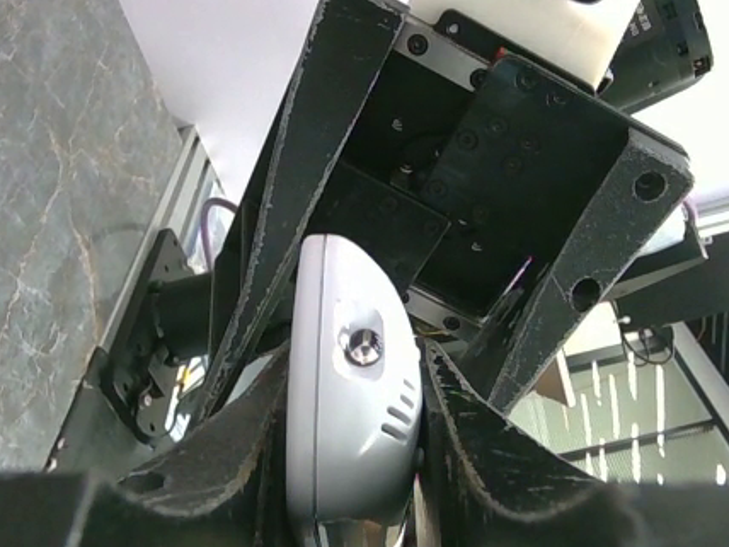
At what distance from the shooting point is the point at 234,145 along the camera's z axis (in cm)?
77.8

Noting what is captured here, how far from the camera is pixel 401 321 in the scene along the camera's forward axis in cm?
10.0

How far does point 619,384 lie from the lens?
4.412 meters

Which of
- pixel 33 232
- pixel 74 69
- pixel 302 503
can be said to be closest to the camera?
pixel 302 503

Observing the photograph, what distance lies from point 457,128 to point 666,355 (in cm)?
465.4

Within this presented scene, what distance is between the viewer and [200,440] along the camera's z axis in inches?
3.51

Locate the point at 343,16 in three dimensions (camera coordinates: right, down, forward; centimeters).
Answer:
(-0.5, -6.4, 16.4)

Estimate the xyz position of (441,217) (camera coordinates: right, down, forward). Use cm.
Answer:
(2.3, -1.7, 19.8)

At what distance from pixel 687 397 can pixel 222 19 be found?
4361 millimetres

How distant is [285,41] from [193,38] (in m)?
0.095

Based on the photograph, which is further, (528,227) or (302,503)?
(528,227)

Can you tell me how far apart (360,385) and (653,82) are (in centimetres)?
20.2

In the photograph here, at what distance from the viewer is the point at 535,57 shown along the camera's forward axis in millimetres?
182

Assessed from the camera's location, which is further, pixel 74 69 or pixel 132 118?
pixel 132 118

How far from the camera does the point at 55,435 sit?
371mm

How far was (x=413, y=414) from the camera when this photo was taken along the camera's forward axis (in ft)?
0.309

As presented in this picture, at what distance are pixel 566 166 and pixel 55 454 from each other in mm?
317

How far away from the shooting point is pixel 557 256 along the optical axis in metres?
0.180

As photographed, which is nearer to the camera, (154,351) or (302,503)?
(302,503)

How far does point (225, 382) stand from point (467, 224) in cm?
8.6

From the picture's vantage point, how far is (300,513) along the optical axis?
87 millimetres

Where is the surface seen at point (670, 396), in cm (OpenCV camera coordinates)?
(198.8, 79.7, 431.1)

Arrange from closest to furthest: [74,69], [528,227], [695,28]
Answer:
[528,227] < [695,28] < [74,69]
